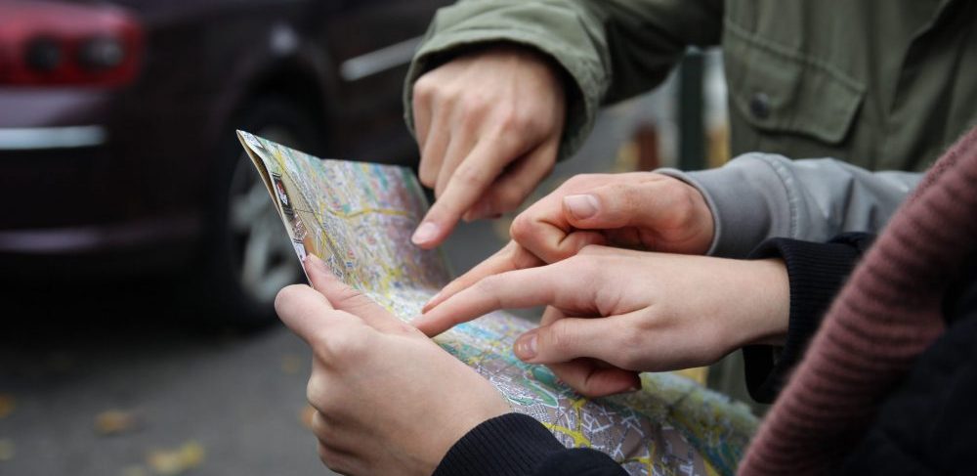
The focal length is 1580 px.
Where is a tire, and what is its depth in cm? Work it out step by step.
Pixel: (251, 221)
Endpoints: (233, 326), (273, 96)
Size in pixels = sqrt((273 - 233)^2 + (326 - 96)^2) = 233 px
Real size: about 60.9 cm
Distance = focal length * real size / size in pixels = 1580 * 60.9 / 233 = 413.0 cm
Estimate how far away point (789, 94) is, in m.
1.977
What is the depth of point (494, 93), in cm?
190.9
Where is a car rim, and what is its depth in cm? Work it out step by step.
Pixel: (260, 230)
Endpoints: (258, 132), (266, 302)
Size in pixels = sqrt((266 - 258)^2 + (302 - 132)^2) = 170 px
Real size: about 44.8 cm
Distance = focal length * real size / size in pixels = 1580 * 44.8 / 170 = 416.4 cm
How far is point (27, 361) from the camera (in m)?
4.091
